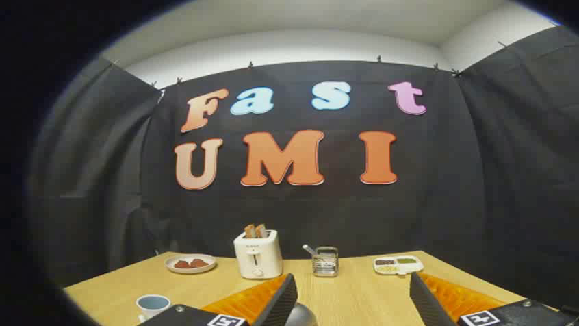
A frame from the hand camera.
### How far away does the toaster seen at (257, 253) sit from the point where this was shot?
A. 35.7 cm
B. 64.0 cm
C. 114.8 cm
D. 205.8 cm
B

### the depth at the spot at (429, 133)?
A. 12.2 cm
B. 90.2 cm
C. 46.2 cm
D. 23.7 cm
B

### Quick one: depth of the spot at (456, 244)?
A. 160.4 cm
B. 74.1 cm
B

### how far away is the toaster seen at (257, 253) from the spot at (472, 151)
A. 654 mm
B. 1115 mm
B

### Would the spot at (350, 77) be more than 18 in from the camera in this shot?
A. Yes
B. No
A

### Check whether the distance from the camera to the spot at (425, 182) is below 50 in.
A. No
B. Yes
B

